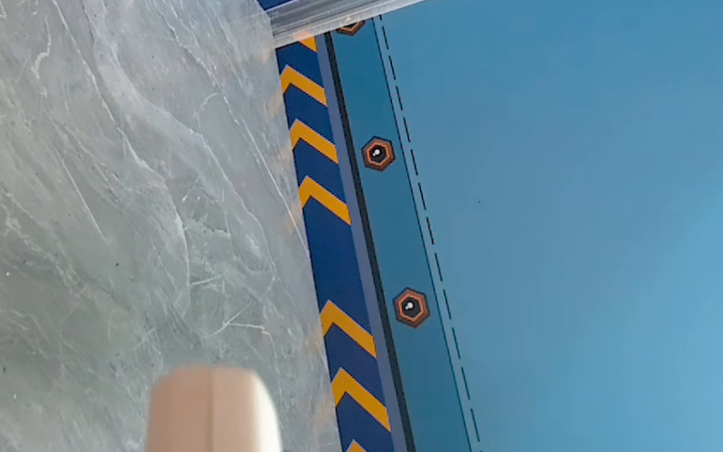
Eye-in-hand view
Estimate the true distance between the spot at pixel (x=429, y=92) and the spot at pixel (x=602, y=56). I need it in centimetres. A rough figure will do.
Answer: About 21 cm
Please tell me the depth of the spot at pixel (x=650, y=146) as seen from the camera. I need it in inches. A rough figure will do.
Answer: About 33 in
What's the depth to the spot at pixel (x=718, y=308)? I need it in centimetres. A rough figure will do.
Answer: About 82 cm
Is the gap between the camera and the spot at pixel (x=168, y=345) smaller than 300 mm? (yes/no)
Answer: No
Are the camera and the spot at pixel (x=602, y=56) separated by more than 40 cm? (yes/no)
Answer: Yes
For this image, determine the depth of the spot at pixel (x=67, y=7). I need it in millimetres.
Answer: About 359 mm
